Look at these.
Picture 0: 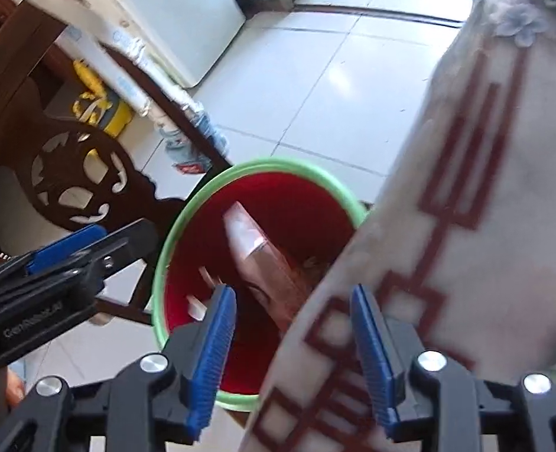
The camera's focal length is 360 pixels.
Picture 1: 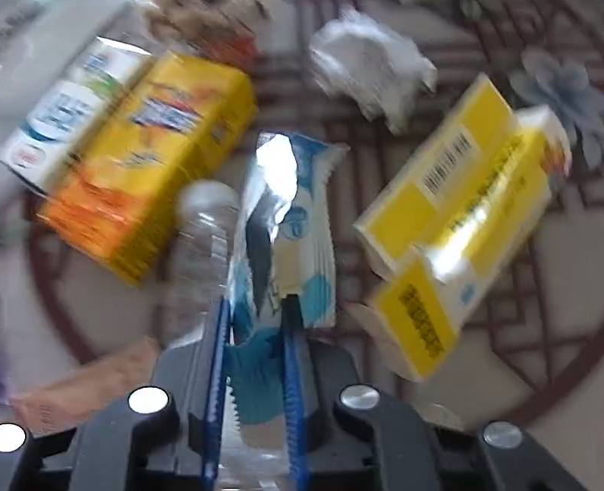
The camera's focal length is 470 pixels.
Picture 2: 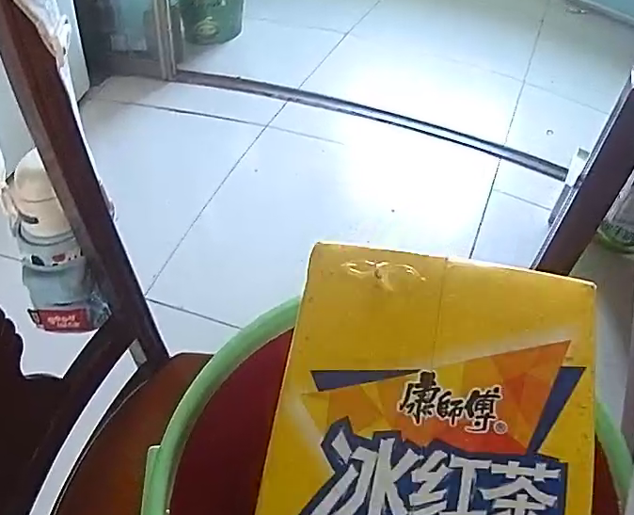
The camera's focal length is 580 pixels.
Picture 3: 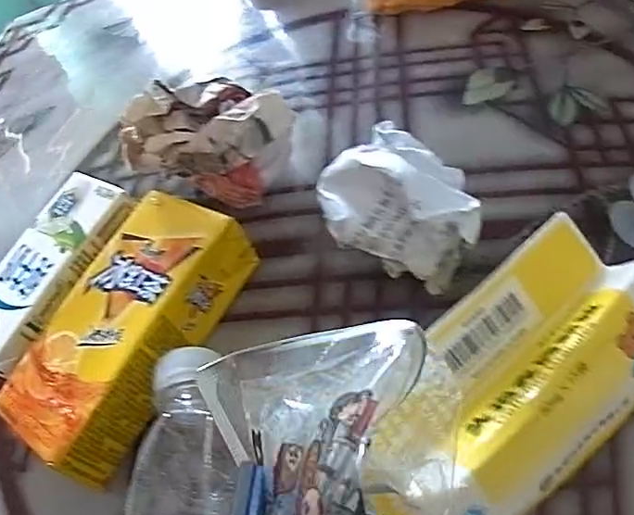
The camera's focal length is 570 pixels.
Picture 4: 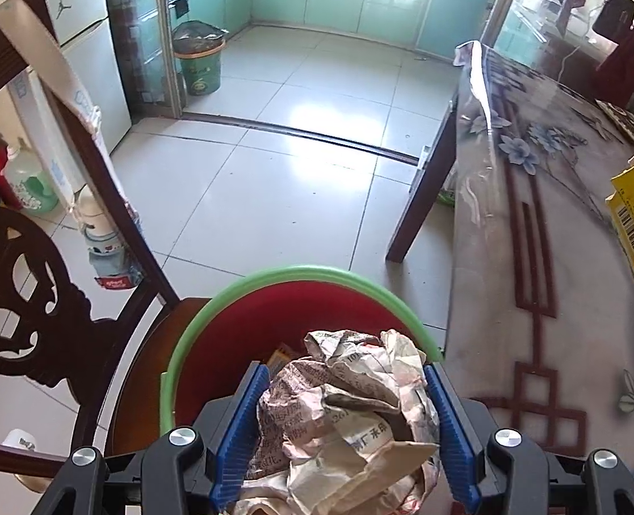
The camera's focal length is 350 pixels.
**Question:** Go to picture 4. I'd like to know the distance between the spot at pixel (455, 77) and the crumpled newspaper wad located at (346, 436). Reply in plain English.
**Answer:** Estimated: 2.52m.

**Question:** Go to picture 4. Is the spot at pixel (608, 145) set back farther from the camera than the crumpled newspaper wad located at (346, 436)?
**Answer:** Yes

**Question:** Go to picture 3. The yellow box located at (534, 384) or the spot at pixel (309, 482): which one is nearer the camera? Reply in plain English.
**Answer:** Looks like the spot at pixel (309, 482).

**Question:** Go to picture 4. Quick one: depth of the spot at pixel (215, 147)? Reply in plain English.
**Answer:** It's 1.41m away.

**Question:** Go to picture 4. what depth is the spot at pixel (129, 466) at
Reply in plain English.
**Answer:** Somewhere near 0.07m.

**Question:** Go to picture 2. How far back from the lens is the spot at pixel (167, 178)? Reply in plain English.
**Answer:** The spot at pixel (167, 178) sits about 1.36m away.

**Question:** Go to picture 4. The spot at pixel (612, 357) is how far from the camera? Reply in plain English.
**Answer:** The camera is 0.21m from the spot at pixel (612, 357).

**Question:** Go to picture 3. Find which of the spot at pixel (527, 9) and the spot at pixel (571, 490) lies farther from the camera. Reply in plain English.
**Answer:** The farther one is the spot at pixel (527, 9).

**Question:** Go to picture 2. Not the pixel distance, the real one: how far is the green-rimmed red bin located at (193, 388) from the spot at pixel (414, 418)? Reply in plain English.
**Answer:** Roughly 0.20m in a straight line.

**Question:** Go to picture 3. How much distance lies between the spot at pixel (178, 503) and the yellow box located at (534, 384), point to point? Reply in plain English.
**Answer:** Just about 0.12m.

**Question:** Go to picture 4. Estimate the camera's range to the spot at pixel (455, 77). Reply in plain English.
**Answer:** About 2.03m from the camera.

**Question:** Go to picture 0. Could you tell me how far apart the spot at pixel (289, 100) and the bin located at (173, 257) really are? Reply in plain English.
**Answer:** About 1.07m apart.

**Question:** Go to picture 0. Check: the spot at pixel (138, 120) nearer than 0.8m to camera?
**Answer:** No

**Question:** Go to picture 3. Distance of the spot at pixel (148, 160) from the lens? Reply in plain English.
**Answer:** Depth: 0.29m.

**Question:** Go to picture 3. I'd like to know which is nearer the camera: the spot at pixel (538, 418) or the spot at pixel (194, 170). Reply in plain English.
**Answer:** The spot at pixel (538, 418).

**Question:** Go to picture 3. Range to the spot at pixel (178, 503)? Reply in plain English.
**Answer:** 0.17m from the camera.

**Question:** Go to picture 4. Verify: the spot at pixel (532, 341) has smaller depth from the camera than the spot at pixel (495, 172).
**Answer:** Yes

